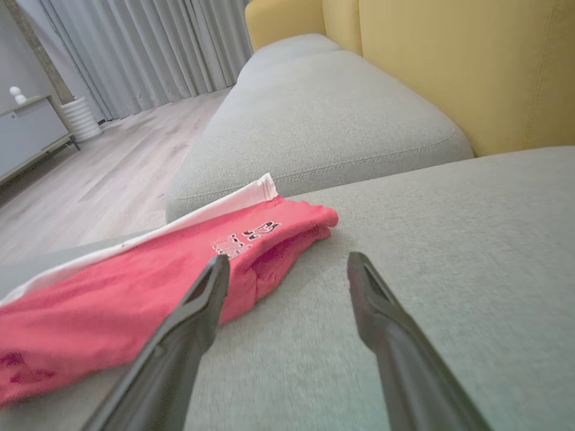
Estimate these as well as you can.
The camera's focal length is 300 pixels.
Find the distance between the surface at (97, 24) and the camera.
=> around 3051 millimetres
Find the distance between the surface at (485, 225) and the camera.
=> around 236 millimetres
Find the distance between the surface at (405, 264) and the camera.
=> around 217 millimetres
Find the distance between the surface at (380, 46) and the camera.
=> around 1028 millimetres
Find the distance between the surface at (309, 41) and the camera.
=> around 1805 millimetres
